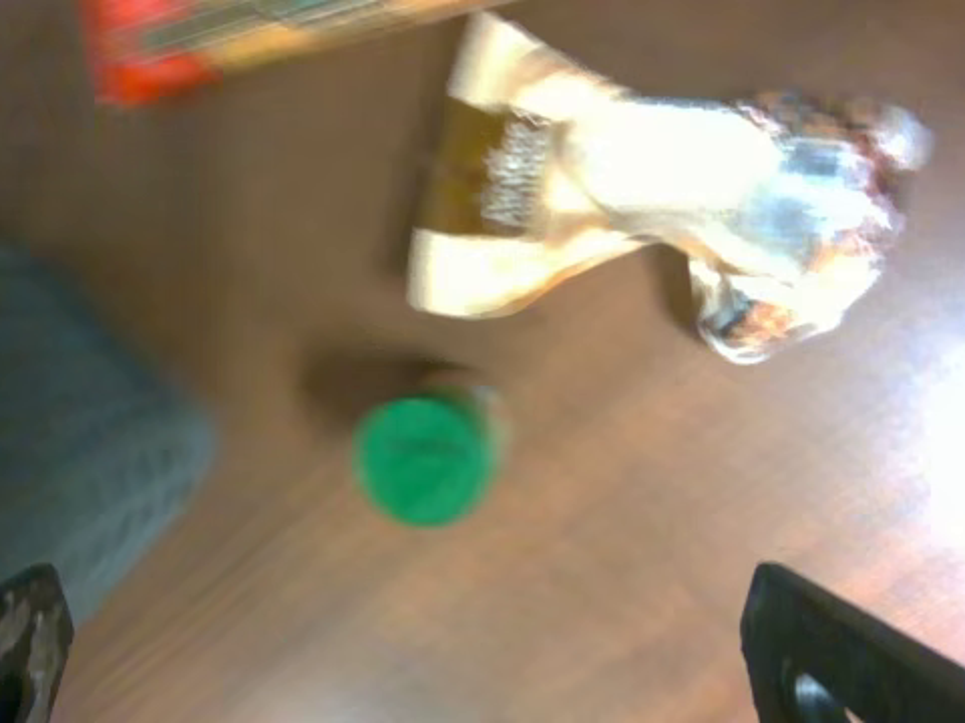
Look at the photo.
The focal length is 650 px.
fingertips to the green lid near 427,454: 22.2 centimetres.
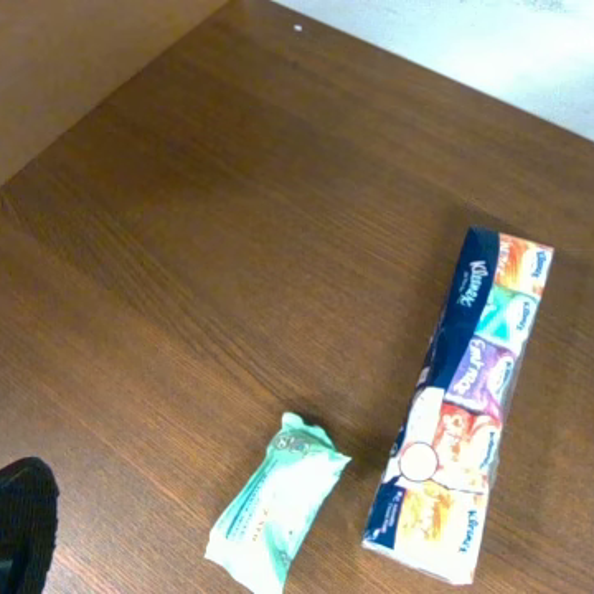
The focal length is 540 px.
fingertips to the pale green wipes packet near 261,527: 31.1 centimetres.
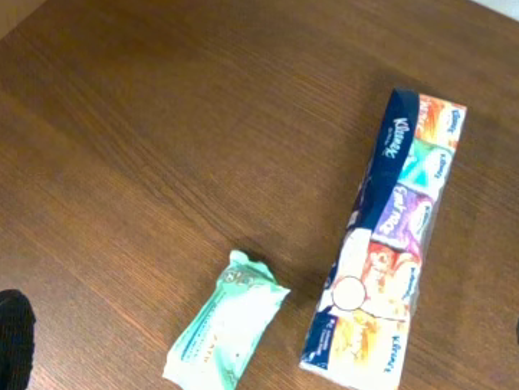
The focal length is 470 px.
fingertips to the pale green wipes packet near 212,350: 31.1 centimetres.
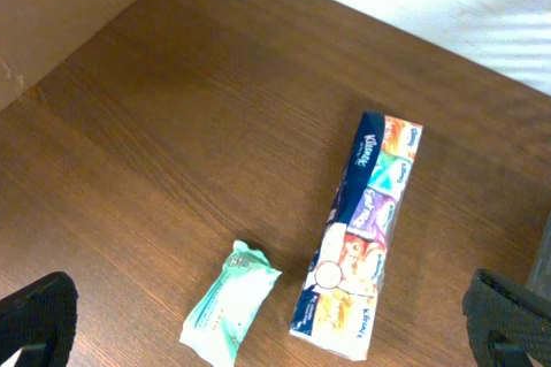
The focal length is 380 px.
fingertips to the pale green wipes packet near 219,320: 31.1 centimetres.
